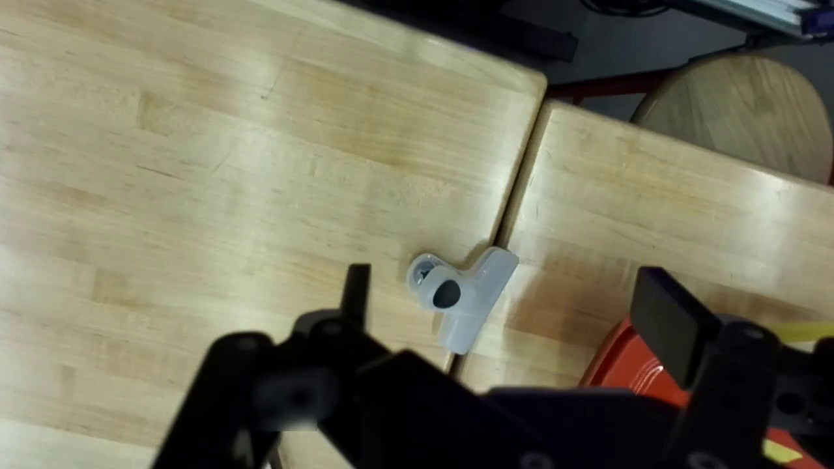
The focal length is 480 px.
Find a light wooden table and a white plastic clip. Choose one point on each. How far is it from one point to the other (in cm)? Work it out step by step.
Light wooden table: at (195, 195), depth ≈ 34.9 cm
White plastic clip: at (479, 299), depth ≈ 34.5 cm
Difference in the image plane ≈ 22.0 cm
Depth difference = 34.9 - 34.5 = 0.4 cm
Distance = sqrt(difference in the image plane^2 + depth difference^2) = sqrt(22.0^2 + 0.4^2) = 22.0 cm
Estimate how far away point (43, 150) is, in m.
0.335
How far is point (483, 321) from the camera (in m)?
0.357
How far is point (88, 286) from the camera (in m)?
0.354
